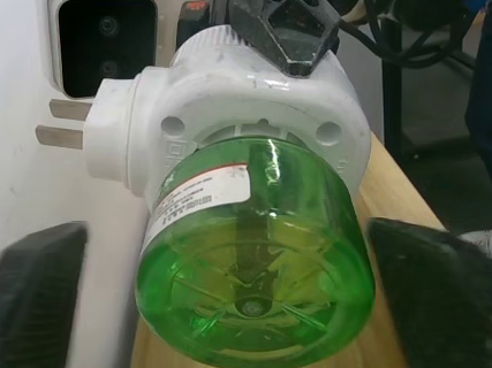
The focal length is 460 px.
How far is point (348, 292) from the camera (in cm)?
9.1
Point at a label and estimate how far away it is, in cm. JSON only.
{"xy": [196, 194], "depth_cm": 9.2}
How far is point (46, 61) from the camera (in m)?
0.18
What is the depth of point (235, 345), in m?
0.10
